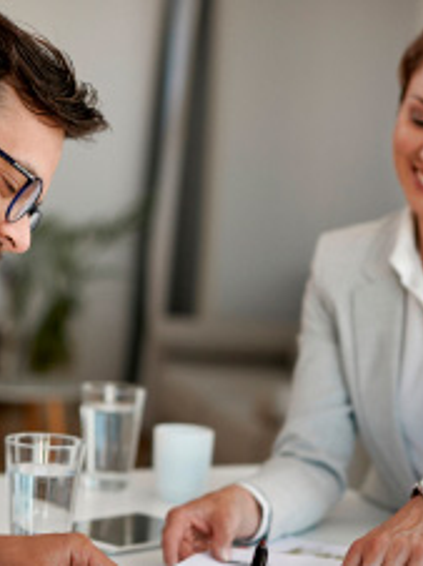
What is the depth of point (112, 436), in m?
1.636
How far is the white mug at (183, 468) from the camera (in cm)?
159.0
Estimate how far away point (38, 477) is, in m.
1.257
